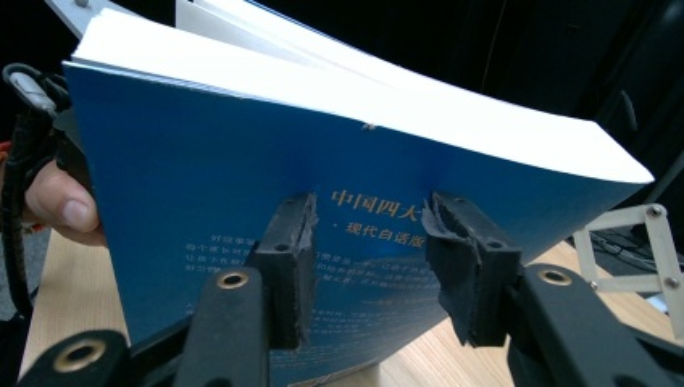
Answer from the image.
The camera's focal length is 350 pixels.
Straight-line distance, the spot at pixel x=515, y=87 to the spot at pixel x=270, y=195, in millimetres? 1357 mm
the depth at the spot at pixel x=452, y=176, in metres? 0.105 m
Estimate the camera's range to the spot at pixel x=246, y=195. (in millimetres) 96 mm
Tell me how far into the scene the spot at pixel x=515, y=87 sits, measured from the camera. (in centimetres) 123.7 cm
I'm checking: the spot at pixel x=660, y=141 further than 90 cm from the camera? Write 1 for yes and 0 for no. 1
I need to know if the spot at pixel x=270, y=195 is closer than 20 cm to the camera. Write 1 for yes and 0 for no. 1
